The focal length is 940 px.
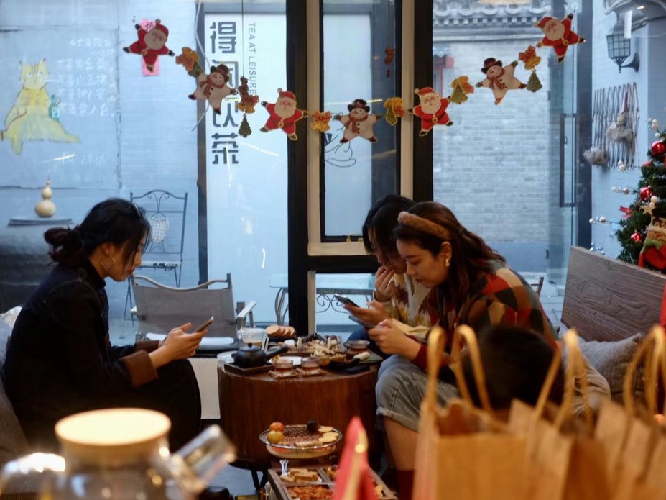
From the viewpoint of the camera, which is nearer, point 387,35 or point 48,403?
point 48,403

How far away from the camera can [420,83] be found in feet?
16.9

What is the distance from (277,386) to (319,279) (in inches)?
61.7

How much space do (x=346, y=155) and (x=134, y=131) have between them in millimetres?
1182

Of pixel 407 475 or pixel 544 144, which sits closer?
pixel 407 475

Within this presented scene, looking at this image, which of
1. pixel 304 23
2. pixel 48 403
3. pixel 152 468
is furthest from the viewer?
pixel 304 23

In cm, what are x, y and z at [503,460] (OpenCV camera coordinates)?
(18, 23, 101)

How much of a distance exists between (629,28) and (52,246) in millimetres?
3430

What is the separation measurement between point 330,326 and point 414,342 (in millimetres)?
1750

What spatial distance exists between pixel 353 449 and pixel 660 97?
186 inches

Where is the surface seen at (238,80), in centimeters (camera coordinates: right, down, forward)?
(-51, -93, 513)

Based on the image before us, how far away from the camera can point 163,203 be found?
206 inches

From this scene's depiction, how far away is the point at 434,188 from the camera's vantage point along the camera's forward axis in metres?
5.34

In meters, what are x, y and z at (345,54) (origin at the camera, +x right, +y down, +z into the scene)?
(0.07, -1.07, 5.16)

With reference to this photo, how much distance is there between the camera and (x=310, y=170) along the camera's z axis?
5.21 meters

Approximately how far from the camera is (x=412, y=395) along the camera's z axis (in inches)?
139

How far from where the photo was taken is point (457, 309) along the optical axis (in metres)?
3.48

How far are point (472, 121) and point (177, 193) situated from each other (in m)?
1.71

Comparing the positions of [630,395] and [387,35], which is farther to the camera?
[387,35]

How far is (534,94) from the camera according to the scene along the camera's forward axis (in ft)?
17.5

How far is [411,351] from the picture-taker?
11.8 feet

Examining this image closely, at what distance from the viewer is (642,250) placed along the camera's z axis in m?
4.44

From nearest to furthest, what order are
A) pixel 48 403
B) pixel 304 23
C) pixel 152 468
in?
pixel 152 468 < pixel 48 403 < pixel 304 23
